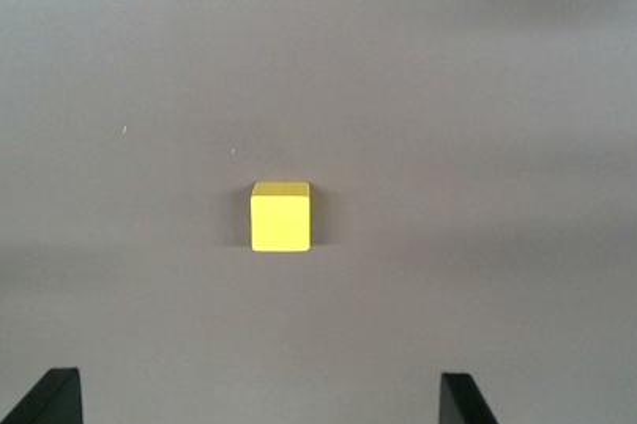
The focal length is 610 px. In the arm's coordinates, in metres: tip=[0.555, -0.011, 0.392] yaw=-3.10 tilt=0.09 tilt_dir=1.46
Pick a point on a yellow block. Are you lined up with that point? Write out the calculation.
Yellow block: pixel (279, 204)
Where the gripper would land: (295, 145)
Error right in the picture ~ -0.013 m
Error up in the picture ~ -0.041 m
Picture right, in the arm's axes = (cos(yaw), sin(yaw)) = (cos(-3.10), sin(-3.10)) = (-0.999, -0.042)
Picture up, in the arm's axes = (-sin(yaw), cos(yaw)) = (0.042, -0.999)
Move = error right * picture right + error up * picture up = -0.013 * (-0.999, -0.042) + (-0.041) * (0.042, -0.999) = (0.011, 0.042) m
New position = tip + move = (0.555, -0.011) + (0.011, 0.042) = (0.566, 0.031) m
Length of the move = sqrt(0.011**2 + 0.042**2) = 0.043 m
Lined up (within 0.02 m)? 0.043 >= 0.02, so no
